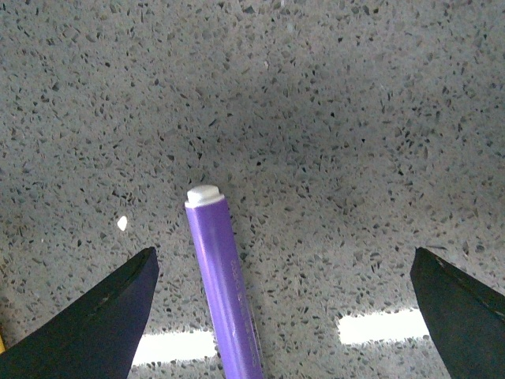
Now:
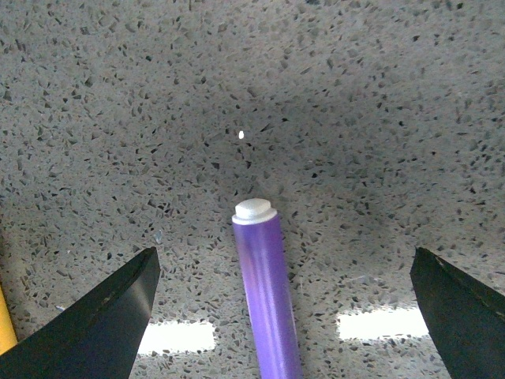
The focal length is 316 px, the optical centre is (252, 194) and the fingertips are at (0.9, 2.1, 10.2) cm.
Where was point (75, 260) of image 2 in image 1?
[48, 248]
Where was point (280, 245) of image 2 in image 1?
[229, 227]
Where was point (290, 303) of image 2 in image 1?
[242, 280]
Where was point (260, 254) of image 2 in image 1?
[210, 235]
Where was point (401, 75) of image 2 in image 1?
[329, 72]
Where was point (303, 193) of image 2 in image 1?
[249, 179]
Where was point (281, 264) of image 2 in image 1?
[230, 243]
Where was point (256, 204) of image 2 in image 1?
[204, 189]
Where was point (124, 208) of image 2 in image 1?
[91, 199]
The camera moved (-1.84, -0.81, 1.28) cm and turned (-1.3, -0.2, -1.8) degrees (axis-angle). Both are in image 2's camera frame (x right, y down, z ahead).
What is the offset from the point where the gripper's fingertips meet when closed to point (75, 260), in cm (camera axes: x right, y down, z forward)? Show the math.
In image 1: (48, 248)
Lens distortion: small
Without the rotation = (48, 248) rotated by (1.3, 0.2, 1.8) degrees = (49, 234)
Disparity in x = 49 - 75 = -26 px
Pixels from centre = 49 - 252 = -203 px
Depth = (focal length * move right - pixels from centre * move ahead) / disparity = (316 * (-1.84) - (-203) * 1.28) / (-26) = (-581.44 - (-259.84)) / (-26) = -321.6 / (-26) = 12.4 cm
Right of the camera = (x - centre x) * depth / focal length = (75 - 252) * 12.4 / 316 = -6.9 cm
Down from the camera = (y - centre y) * depth / focal length = (260 - 194) * 12.4 / 316 = 2.6 cm
Offset = (right, down, depth) - fingertips = (-6.9, 2.6, 12.4) - (0.9, 2.1, 10.2) = (-7.8, 0.5, 2.2) cm
Between the fingers? no
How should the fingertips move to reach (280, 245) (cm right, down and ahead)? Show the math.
In image 1: (229, 227)
Lens distortion: small
Without the rotation = (229, 227) rotated by (1.3, 0.2, 1.8) degrees = (229, 219)
Disparity in x = 229 - 280 = -51 px
Pixels from centre = 229 - 252 = -23 px
Depth = (focal length * move right - pixels from centre * move ahead) / disparity = (316 * (-1.84) - (-23) * 1.28) / (-51) = (-581.44 - (-29.44)) / (-51) = -552 / (-51) = 10.8 cm
Right of the camera = (x - centre x) * depth / focal length = (280 - 252) * 10.8 / 316 = 1.0 cm
Down from the camera = (y - centre y) * depth / focal length = (245 - 194) * 10.8 / 316 = 1.7 cm
Offset = (right, down, depth) - fingertips = (1.0, 1.7, 10.8) - (0.9, 2.1, 10.2) = (0.1, -0.4, 0.6) cm
Between the fingers? maybe
